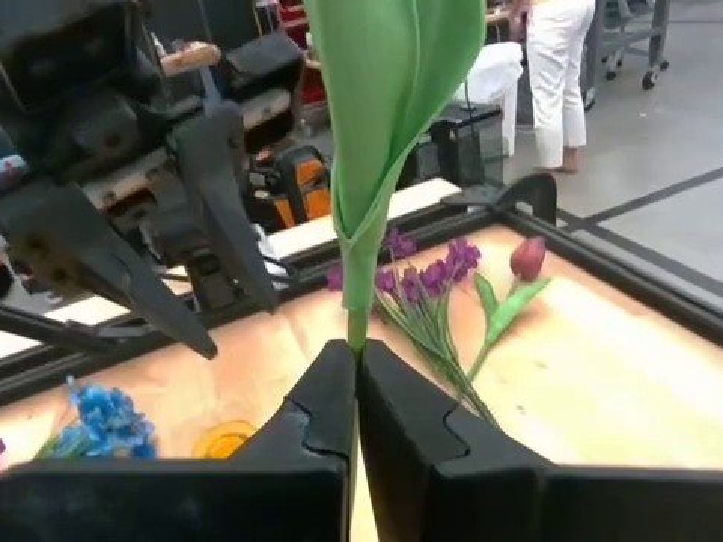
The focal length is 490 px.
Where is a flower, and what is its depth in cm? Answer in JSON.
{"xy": [526, 262], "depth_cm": 49.5}
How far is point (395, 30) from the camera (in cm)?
7.7
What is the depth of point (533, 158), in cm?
275.6
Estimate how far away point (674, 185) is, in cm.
224.5
